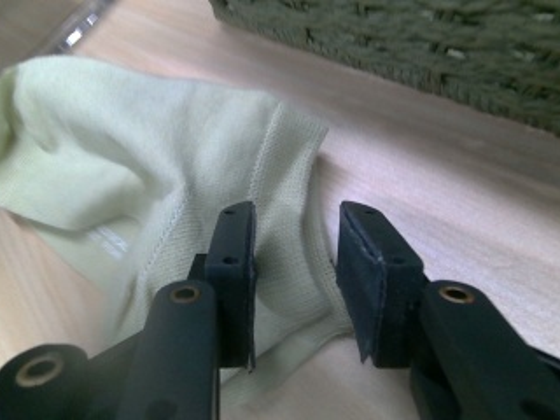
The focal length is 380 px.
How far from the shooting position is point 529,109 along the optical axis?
0.111 meters

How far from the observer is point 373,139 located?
0.131 metres

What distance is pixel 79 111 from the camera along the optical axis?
140 millimetres

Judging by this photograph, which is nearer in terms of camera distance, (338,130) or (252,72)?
(338,130)

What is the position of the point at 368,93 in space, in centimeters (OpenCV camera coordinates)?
(3.2, -4.3, 14.0)

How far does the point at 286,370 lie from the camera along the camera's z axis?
0.354 feet

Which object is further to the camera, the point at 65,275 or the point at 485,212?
the point at 65,275

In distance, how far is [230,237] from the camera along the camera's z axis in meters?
0.079

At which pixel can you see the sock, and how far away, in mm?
(111,149), 138 mm

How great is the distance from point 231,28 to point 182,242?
12.2cm

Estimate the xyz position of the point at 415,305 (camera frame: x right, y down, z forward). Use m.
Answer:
(0.025, 0.017, 0.071)

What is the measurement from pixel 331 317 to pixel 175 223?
0.169 feet

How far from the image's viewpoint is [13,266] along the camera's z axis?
15.9cm

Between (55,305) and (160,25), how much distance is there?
0.152 m

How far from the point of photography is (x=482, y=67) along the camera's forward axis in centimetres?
11.0

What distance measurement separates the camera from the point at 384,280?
2.75 inches

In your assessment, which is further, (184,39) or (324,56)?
(184,39)

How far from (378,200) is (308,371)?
0.182 feet
